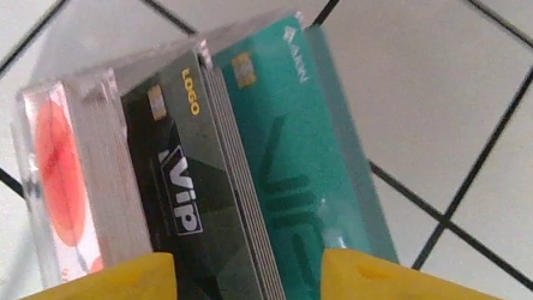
- Advance the TCP 1.5 in along its approach direction: would it remain short of the black card at (174, 191)? True or false?
- true
- How far do the fingertips need to slide left or right to match up with the black card at (174, 191)? A rough figure will do.
- 1 in left
- Is the red-orange card at (64, 174) to the gripper's left or to its right?
- left
- I need to center on the teal card at (291, 156). Shift left or right?
- right
- 1 in forward along the gripper axis — would that still leave it short of the teal card at (291, 156)? True or false?
- true
